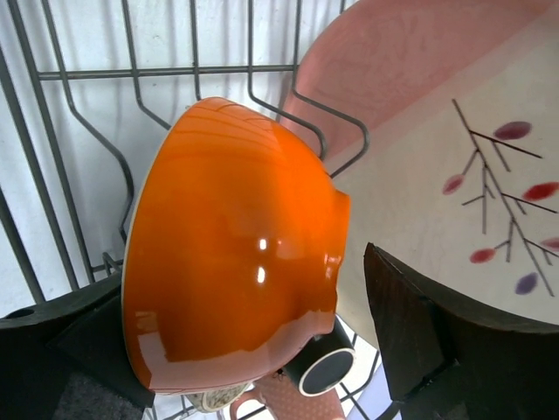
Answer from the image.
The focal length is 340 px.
Which is nearer to the camera, would you say: the surface at (250,145) or the surface at (143,100)?
Answer: surface at (250,145)
What depth does the camera see the surface at (325,374) at? (Unit: m) Round it. Just the number.
Answer: 0.25
What is the depth value of the surface at (110,205)? (Unit: m) Round it. Just the number.
Answer: 0.21
